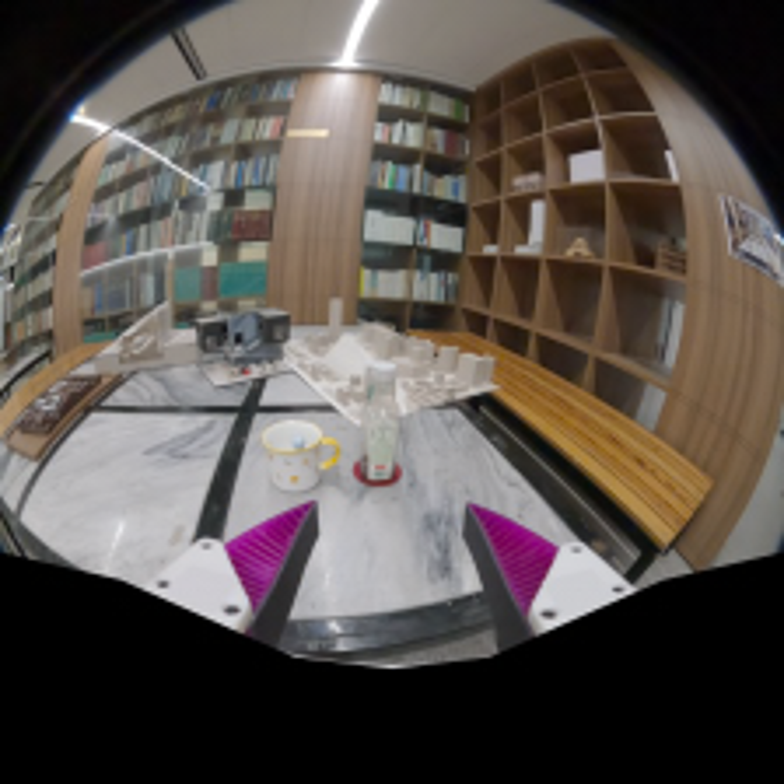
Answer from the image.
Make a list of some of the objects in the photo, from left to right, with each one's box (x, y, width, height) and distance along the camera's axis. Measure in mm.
white architectural model: [94, 304, 106, 70], 910 mm
white mug: [262, 420, 78, 74], 502 mm
white architectural model: [287, 326, 210, 101], 1040 mm
wooden bookshelf: [357, 77, 143, 252], 3055 mm
clear glass bottle: [364, 364, 35, 119], 474 mm
wooden bench: [413, 332, 297, 218], 653 mm

